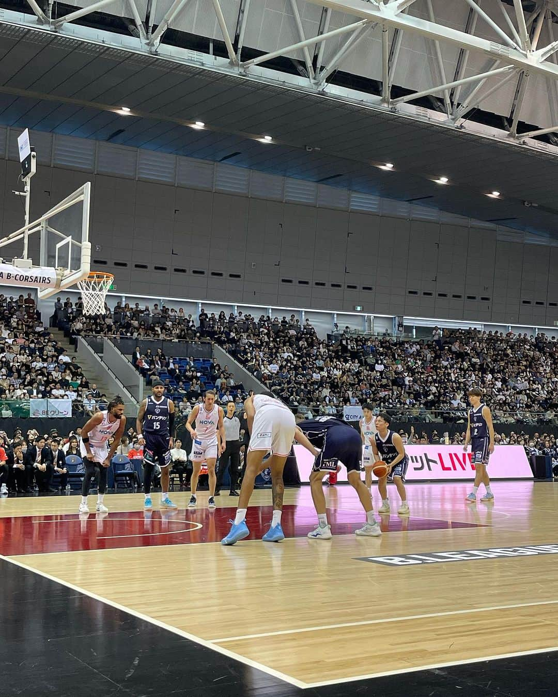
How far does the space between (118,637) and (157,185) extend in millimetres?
32583

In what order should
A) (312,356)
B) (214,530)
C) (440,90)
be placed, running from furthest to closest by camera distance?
(312,356)
(440,90)
(214,530)

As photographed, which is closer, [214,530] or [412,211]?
[214,530]

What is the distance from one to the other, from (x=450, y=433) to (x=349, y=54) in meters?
13.2

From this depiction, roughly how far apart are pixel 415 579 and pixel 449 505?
819 cm

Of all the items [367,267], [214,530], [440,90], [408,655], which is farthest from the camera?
[367,267]

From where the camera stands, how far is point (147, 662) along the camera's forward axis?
14.7 ft

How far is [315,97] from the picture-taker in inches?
993

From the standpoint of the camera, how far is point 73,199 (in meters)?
18.0

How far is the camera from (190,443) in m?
22.2

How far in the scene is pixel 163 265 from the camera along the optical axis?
36125mm

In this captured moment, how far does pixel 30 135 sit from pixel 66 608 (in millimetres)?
30072

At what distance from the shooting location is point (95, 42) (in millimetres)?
21703

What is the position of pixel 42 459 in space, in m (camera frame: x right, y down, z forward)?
(-5.13, 2.42, 17.17)

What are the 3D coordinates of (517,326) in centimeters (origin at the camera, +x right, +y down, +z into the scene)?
(1395, -128, 4616)

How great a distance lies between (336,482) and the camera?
20.7 meters

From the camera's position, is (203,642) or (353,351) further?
(353,351)

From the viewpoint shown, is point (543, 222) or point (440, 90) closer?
point (440, 90)

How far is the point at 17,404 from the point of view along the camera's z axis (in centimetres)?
2019

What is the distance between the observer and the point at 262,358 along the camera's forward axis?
3256 centimetres

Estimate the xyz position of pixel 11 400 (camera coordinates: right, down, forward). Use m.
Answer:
(-6.82, 1.34, 20.17)

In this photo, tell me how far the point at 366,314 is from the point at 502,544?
31.8 m

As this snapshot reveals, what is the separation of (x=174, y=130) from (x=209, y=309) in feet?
30.3
